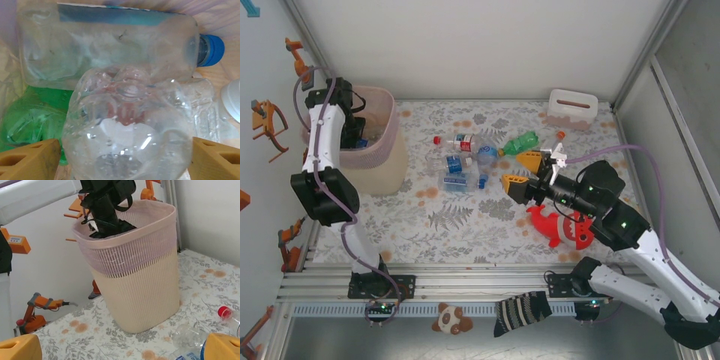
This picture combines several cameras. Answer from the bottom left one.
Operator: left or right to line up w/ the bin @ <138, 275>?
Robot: right
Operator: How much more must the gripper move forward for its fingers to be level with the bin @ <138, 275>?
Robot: 37.9 centimeters
